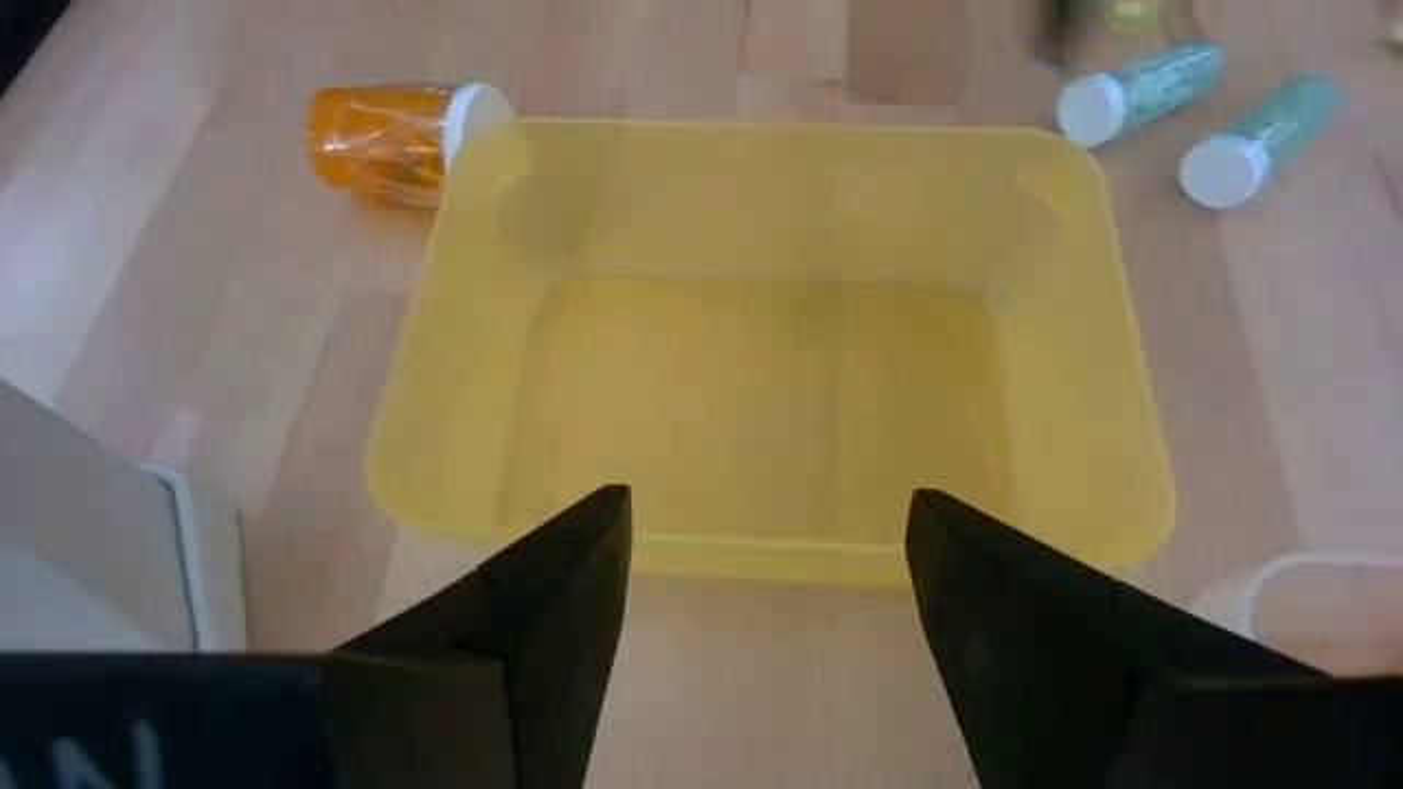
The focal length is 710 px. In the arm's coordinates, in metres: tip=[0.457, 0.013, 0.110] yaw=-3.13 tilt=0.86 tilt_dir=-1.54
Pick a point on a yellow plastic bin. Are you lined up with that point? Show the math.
Yellow plastic bin: at (772, 321)
Spot straight below the gripper: (755, 655)
Offset right in the picture: about 0.010 m
Offset up in the picture: about 0.115 m
Picture right, in the arm's axes = (cos(yaw), sin(yaw)) = (cos(-3.13), sin(-3.13)) = (-1.000, -0.012)
Picture up, in the arm's axes = (-sin(yaw), cos(yaw)) = (0.012, -1.000)
Move = offset right * picture right + offset up * picture up = 0.010 * (-1.000, -0.012) + 0.115 * (0.012, -1.000) = (-0.009, -0.115) m
Goal = tip + move = (0.457, 0.013) + (-0.009, -0.115) = (0.448, -0.102) m
Distance to move = sqrt((-0.009)^2 + (-0.115)^2) = 0.115 m
Lined up (within 0.02 m)? 0.115 >= 0.02, so no
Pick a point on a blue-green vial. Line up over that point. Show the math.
Blue-green vial: at (1119, 99)
Spot straight below the gripper: (755, 655)
Offset right in the picture: about 0.144 m
Offset up in the picture: about 0.193 m
Picture right, in the arm's axes = (cos(yaw), sin(yaw)) = (cos(-3.13), sin(-3.13)) = (-1.000, -0.012)
Picture up, in the arm's axes = (-sin(yaw), cos(yaw)) = (0.012, -1.000)
Move = offset right * picture right + offset up * picture up = 0.144 * (-1.000, -0.012) + 0.193 * (0.012, -1.000) = (-0.142, -0.195) m
Goal = tip + move = (0.457, 0.013) + (-0.142, -0.195) = (0.315, -0.182) m
Distance to move = sqrt((-0.142)^2 + (-0.195)^2) = 0.241 m
Already lined up (within 0.02 m)? 0.241 >= 0.02, so no
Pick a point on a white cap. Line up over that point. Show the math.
White cap: at (1224, 167)
Spot straight below the gripper: (755, 655)
Offset right in the picture: about 0.179 m
Offset up in the picture: about 0.165 m
Picture right, in the arm's axes = (cos(yaw), sin(yaw)) = (cos(-3.13), sin(-3.13)) = (-1.000, -0.012)
Picture up, in the arm's axes = (-sin(yaw), cos(yaw)) = (0.012, -1.000)
Move = offset right * picture right + offset up * picture up = 0.179 * (-1.000, -0.012) + 0.165 * (0.012, -1.000) = (-0.177, -0.167) m
Goal = tip + move = (0.457, 0.013) + (-0.177, -0.167) = (0.280, -0.154) m
Distance to move = sqrt((-0.177)^2 + (-0.167)^2) = 0.243 m
Already lined up (within 0.02 m)? 0.243 >= 0.02, so no
